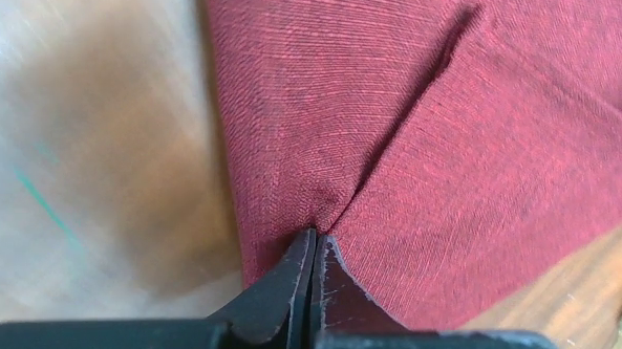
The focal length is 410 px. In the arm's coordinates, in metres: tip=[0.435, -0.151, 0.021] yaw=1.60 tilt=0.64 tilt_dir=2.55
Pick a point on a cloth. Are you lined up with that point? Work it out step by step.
Cloth: at (443, 91)
Where the gripper would land if lowered straight down: (310, 234)
Gap right in the image: about 0.054 m
Gap up in the image: about 0.050 m
Image right, in the arm's axes = (cos(yaw), sin(yaw)) = (cos(1.60), sin(1.60)) = (-0.029, 1.000)
Image up, in the arm's axes = (-sin(yaw), cos(yaw)) = (-1.000, -0.029)
Move = gap right * image right + gap up * image up = 0.054 * (-0.029, 1.000) + 0.050 * (-1.000, -0.029) = (-0.052, 0.053) m
Goal = tip + move = (0.435, -0.151) + (-0.052, 0.053) = (0.383, -0.098) m
Distance to move = sqrt((-0.052)^2 + 0.053^2) = 0.074 m
Lined up (within 0.02 m)? 0.074 >= 0.02, so no
